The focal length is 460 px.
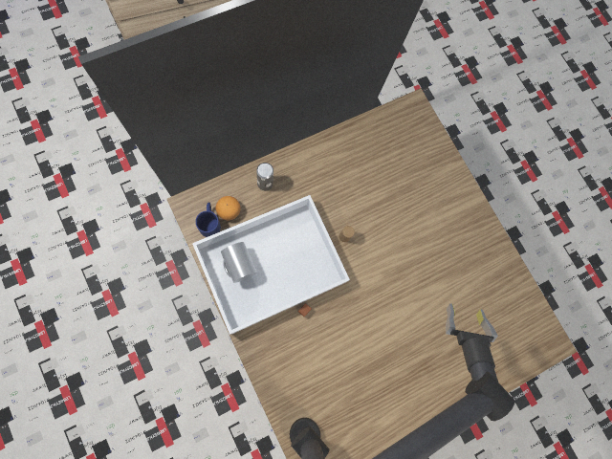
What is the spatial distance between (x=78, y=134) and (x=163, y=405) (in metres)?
1.351

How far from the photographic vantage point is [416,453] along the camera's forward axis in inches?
34.52

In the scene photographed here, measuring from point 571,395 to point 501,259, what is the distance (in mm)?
1077

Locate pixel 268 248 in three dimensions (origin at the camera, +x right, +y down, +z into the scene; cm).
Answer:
(-12.4, 6.1, 150.9)

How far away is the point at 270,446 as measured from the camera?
2.009 meters

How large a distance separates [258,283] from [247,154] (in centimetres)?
70.2

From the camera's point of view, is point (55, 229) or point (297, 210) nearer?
point (297, 210)

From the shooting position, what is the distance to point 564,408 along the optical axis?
215.4cm

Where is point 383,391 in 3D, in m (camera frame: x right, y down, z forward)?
(0.244, 0.507, 1.440)

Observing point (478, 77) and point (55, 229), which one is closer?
point (55, 229)

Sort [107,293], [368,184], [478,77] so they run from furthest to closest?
[478,77]
[107,293]
[368,184]

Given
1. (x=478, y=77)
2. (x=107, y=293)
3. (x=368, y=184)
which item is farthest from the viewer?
(x=478, y=77)

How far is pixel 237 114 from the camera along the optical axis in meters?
1.594

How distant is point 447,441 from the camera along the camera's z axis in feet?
3.003

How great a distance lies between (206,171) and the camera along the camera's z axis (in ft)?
6.332

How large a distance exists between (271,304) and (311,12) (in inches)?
34.08

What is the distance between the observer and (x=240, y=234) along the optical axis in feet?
4.957

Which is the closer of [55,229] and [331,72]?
[331,72]

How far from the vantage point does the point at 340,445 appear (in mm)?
1394

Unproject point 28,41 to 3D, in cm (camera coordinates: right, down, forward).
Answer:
(-141.1, -95.5, 234.0)

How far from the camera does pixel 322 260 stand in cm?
151.5

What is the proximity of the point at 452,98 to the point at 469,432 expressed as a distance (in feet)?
5.495

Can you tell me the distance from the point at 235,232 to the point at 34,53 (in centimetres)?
168.0
